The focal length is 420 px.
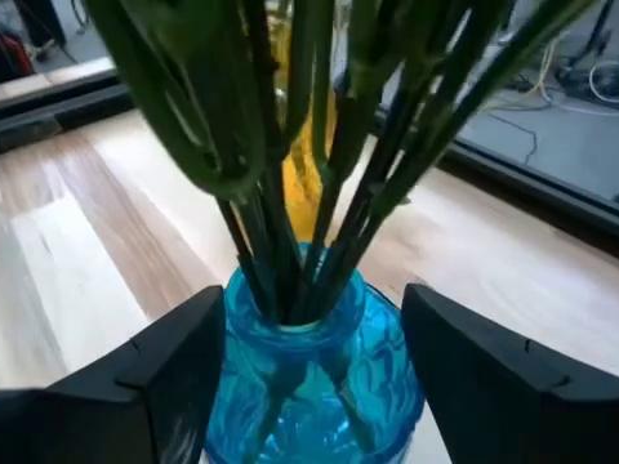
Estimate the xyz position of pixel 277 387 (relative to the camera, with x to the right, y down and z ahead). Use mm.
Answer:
(-8, 37, 98)

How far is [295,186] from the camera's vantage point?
22.3cm

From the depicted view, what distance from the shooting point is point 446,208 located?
283mm

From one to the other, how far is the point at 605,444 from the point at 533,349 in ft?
0.074

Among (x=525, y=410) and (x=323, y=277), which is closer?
(x=525, y=410)

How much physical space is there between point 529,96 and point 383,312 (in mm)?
2549

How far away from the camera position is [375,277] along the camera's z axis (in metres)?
0.236

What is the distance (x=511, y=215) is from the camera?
276 millimetres

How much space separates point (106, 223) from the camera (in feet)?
0.888

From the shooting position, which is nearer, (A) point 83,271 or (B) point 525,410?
(B) point 525,410

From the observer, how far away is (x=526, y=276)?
0.781ft

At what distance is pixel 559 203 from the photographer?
0.258 metres

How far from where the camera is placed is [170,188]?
30.0cm

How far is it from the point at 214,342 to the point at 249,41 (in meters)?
0.061

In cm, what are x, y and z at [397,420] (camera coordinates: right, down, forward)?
(2.1, 4.6, 10.3)

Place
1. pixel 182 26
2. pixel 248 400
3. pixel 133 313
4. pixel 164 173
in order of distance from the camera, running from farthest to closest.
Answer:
pixel 164 173 → pixel 133 313 → pixel 248 400 → pixel 182 26

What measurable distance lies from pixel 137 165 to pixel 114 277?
123 millimetres

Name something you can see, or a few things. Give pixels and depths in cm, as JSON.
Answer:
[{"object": "blue vase", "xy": [308, 367], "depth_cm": 9.8}]
